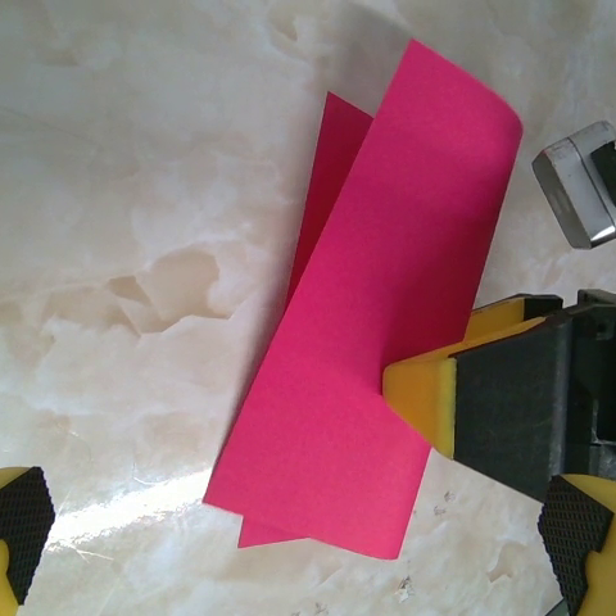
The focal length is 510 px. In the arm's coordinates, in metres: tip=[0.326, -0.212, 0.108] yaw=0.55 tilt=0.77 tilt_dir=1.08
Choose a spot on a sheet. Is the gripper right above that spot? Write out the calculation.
Sheet: pixel (366, 347)
Going straight down, the gripper lands at: (113, 395)
Error right in the picture ≈ 0.092 m
Error up in the picture ≈ 0.010 m
Picture right, in the arm's axes = (cos(yaw), sin(yaw)) = (cos(0.55), sin(0.55)) = (0.853, 0.523)
Picture up, in the arm's axes = (-sin(yaw), cos(yaw)) = (-0.523, 0.853)
Move = error right × picture right + error up × picture up = 0.092 × (0.853, 0.523) + 0.010 × (-0.523, 0.853) = (0.073, 0.057) m
Target = tip + move = (0.326, -0.212) + (0.073, 0.057) = (0.399, -0.155) m
Length of the move = √(0.073² + 0.057²) = 0.093 m
Lined up (within 0.02 m)? 0.093 ≥ 0.02, so no
